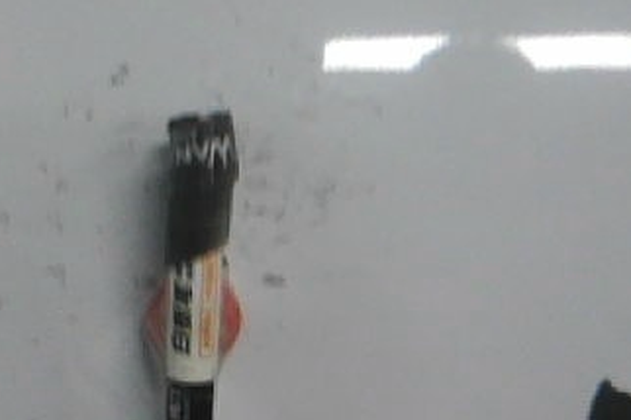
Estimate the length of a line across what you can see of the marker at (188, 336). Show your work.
True size ≈ 2.6 cm
Edge pixels: (151, 336), (236, 336)
Apparent size = 236 - 151 = 85 px
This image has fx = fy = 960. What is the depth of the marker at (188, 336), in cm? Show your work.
Depth = focal length · true size / apparent size = 960 · 2.6 / 85 = 29.4 cm
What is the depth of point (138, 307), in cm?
31.1
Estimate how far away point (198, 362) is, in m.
0.28
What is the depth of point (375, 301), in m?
0.31
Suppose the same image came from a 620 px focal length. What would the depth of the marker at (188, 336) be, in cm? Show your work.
Depth = focal length · true size / apparent size = 620 · 2.6 / 85 = 19.0 cm
